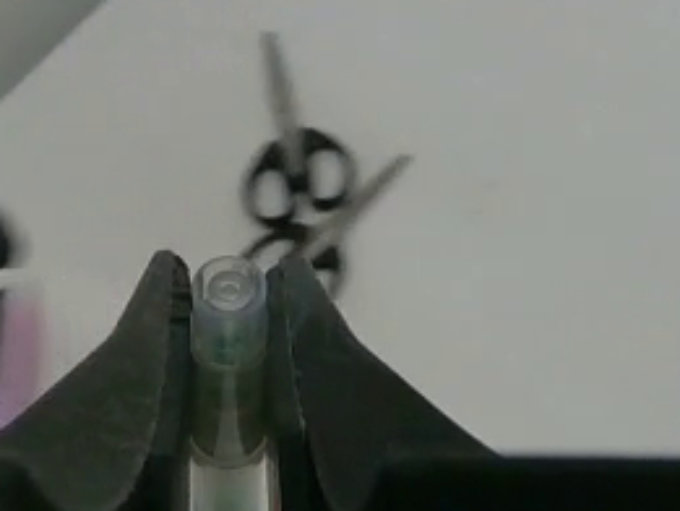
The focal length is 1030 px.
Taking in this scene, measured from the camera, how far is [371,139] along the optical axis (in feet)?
1.902

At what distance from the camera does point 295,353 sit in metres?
0.104

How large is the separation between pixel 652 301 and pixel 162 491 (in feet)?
1.427

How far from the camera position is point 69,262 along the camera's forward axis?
607 millimetres

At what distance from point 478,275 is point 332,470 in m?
0.443

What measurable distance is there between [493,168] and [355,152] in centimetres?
8.0

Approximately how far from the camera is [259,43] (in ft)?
2.137

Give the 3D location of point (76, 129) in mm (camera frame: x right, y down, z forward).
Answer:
(-175, -84, 665)

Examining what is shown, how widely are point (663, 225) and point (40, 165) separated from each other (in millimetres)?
386

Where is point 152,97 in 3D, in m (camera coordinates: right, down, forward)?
(-0.123, -0.103, 0.659)

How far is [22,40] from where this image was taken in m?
0.797

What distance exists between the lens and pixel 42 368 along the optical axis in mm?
571

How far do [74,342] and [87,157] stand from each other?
13.6 centimetres

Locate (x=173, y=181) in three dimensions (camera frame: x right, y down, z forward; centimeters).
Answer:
(-10.1, -4.5, 61.2)

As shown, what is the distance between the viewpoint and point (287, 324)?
0.370ft

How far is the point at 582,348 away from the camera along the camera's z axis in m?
0.477

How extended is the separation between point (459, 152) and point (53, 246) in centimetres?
25.2

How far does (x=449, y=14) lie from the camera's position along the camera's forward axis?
0.611 m
